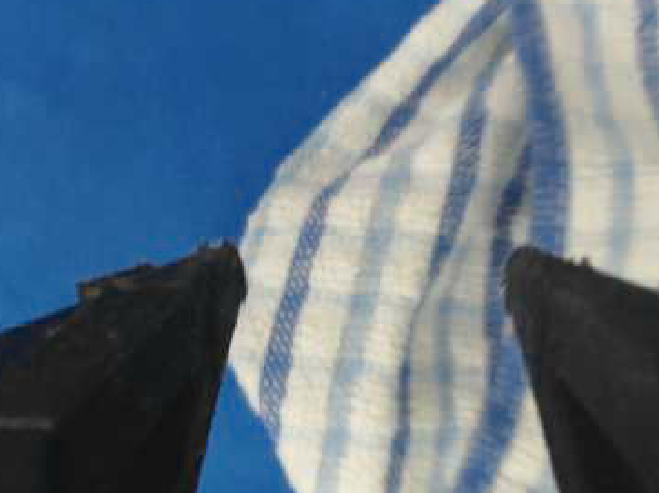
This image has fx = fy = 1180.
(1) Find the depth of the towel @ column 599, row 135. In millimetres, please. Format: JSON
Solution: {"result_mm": 230}
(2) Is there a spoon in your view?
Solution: No, there is no spoon in view.
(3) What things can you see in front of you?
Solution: A striped cloth, a blue surface and two black gripper fingers.
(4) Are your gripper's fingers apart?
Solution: Yes, they're apart.
